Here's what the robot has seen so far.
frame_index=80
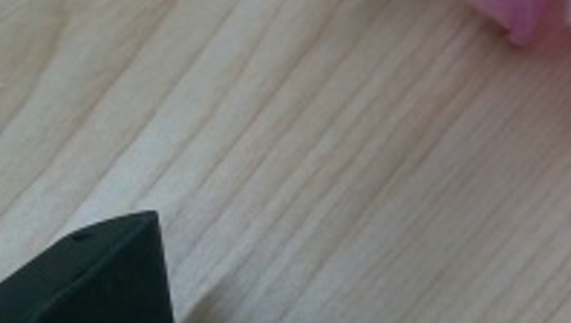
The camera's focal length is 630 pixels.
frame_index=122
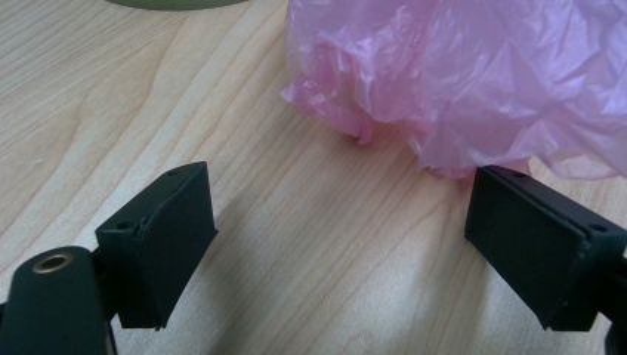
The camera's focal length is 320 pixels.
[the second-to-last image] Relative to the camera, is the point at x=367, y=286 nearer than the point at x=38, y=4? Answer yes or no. yes
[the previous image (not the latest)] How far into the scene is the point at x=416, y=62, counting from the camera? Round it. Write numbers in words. twelve centimetres
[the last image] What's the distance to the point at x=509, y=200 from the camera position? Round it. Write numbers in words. seven centimetres
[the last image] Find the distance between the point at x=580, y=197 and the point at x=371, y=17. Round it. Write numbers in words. nine centimetres
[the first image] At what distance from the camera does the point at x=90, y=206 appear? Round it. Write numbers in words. twelve centimetres
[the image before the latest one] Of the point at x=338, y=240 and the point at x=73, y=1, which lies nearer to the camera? the point at x=338, y=240
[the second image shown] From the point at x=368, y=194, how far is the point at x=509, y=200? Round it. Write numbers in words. four centimetres
